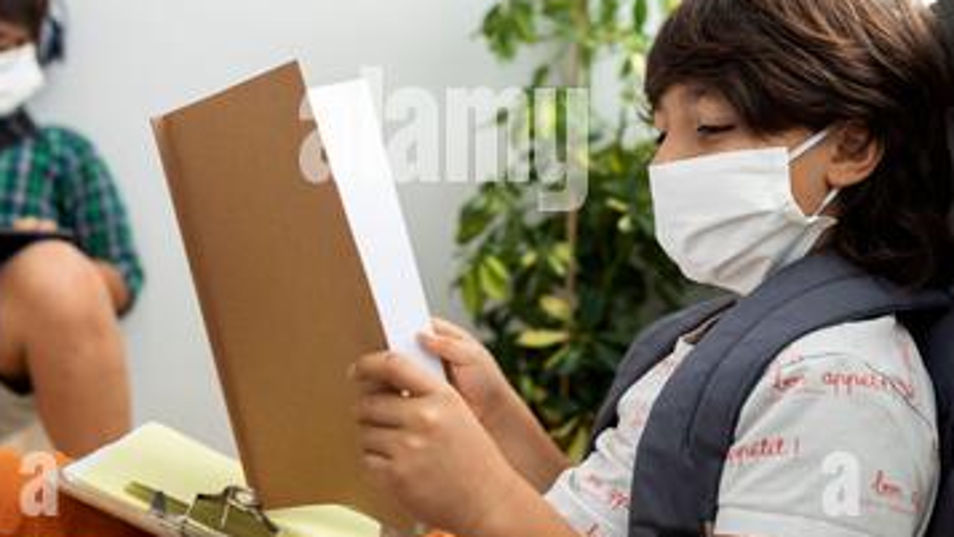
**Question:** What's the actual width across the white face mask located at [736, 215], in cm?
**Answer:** Roughly 12.5 cm

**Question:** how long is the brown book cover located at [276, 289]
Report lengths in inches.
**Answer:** Roughly 11.1 in

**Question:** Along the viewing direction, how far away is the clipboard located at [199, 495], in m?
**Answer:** Roughly 1.359 m

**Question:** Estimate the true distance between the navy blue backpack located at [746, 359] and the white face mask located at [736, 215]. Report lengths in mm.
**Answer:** Roughly 146 mm

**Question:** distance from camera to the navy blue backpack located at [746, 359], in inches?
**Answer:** Roughly 47.8 in

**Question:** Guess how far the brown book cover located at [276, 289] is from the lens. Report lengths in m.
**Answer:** Roughly 1.306 m

